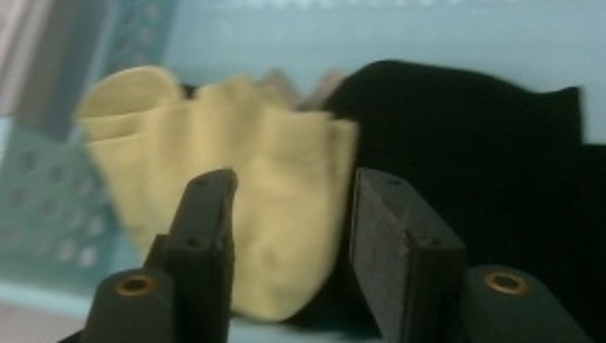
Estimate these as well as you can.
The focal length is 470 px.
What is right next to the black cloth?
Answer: A yellow piece of fabric is next to the black cloth, on its left.
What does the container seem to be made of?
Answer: The container seems to be made of plastic.
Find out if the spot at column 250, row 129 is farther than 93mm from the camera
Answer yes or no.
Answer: Yes.
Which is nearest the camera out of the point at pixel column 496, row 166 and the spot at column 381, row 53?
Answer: The point at pixel column 496, row 166.
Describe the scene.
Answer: A gripper with two dark fingers reaches toward some fabric items in a light blue container with holes in its side. A pale yellow item lies bunched up beside a larger black one. The picture is rather blurry.
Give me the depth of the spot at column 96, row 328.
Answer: ~58mm.
